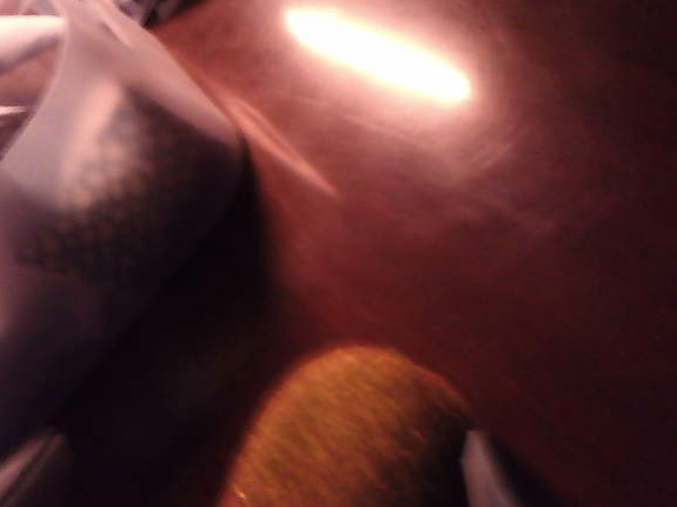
- Given the gripper's current pointing direction, how far ahead of the fingertips is the kiwi at (345, 429)?
- approximately 1.3cm
- If you want to line up with the kiwi at (345, 429), is it a left or a right move?
- right
